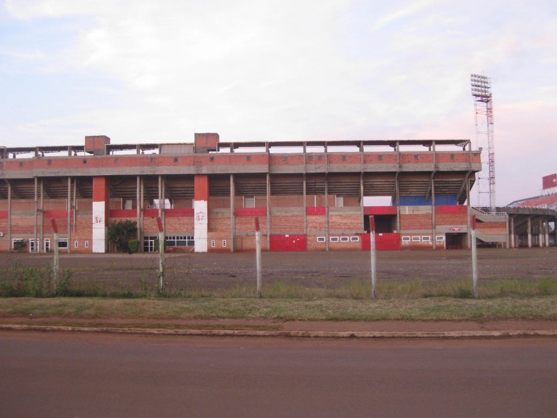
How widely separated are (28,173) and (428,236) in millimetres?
48442

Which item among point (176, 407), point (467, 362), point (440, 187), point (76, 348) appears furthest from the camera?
point (440, 187)

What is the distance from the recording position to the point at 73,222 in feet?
197

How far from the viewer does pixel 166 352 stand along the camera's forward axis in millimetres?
8055

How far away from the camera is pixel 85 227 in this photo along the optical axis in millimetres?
59979

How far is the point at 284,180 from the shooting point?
5961 centimetres

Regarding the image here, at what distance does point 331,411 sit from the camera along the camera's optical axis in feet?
17.1

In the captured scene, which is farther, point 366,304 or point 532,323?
point 366,304

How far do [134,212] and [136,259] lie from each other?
2412 cm

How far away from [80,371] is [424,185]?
56932 millimetres

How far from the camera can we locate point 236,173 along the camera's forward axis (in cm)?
5810

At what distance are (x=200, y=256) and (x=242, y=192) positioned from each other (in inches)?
552

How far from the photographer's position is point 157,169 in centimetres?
5853

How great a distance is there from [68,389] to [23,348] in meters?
2.90

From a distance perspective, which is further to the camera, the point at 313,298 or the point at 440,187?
the point at 440,187

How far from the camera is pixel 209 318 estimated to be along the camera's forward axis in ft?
34.7

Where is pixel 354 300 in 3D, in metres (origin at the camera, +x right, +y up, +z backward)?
(1.86, -2.25, -12.26)

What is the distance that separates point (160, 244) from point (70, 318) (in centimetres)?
303

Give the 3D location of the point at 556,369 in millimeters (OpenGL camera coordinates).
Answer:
(3761, -2164, -6679)

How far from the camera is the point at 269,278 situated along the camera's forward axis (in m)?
20.8

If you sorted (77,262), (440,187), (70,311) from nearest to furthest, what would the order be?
(70,311), (77,262), (440,187)

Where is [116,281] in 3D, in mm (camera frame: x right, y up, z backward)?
(-5166, -2301, -16094)
